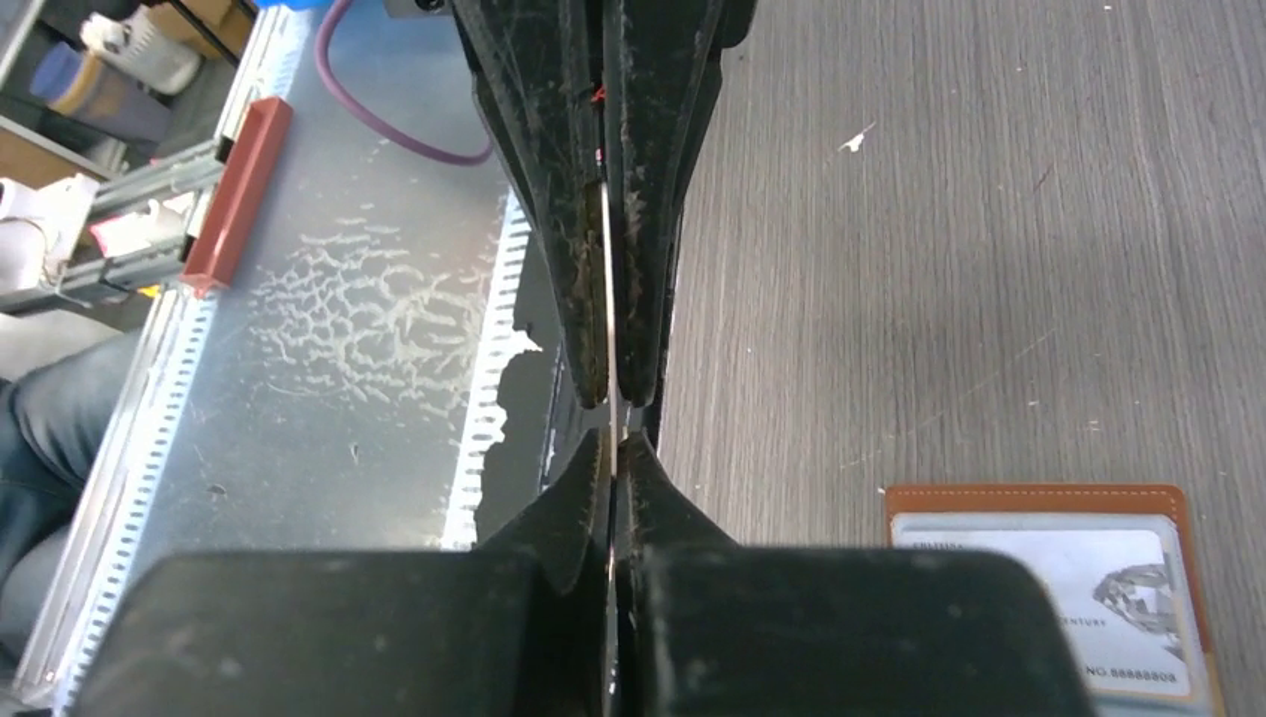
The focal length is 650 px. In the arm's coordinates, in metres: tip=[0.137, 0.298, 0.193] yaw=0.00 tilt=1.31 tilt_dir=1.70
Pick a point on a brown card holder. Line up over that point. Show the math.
Brown card holder: at (1148, 499)
Spot straight below the gripper: (782, 545)
Error right in the picture ≈ 0.140 m
Error up in the picture ≈ 0.006 m
Picture right, in the arm's axes = (cos(yaw), sin(yaw)) = (cos(0.00), sin(0.00)) = (1.000, 0.000)
Picture up, in the arm's axes = (-sin(yaw), cos(yaw)) = (0.000, 1.000)
Move = error right × picture right + error up × picture up = 0.140 × (1.000, 0.000) + 0.006 × (0.000, 1.000) = (0.140, 0.006) m
Goal = tip + move = (0.137, 0.298) + (0.140, 0.006) = (0.277, 0.304) m
Length of the move = √(0.140² + 0.006²) = 0.140 m
Lined up already (within 0.02 m)? 0.140 ≥ 0.02, so no
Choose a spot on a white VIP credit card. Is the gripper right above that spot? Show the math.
White VIP credit card: at (1105, 568)
Spot straight below the gripper: (782, 545)
Error right in the picture ≈ 0.119 m
Error up in the picture ≈ -0.018 m
Picture right, in the arm's axes = (cos(yaw), sin(yaw)) = (cos(0.00), sin(0.00)) = (1.000, 0.000)
Picture up, in the arm's axes = (-sin(yaw), cos(yaw)) = (0.000, 1.000)
Move = error right × picture right + error up × picture up = 0.119 × (1.000, 0.000) + (-0.018) × (0.000, 1.000) = (0.119, -0.018) m
Goal = tip + move = (0.137, 0.298) + (0.119, -0.018) = (0.256, 0.280) m
Length of the move = √(0.119² + (-0.018)²) = 0.120 m
Lined up (within 0.02 m)? 0.120 ≥ 0.02, so no
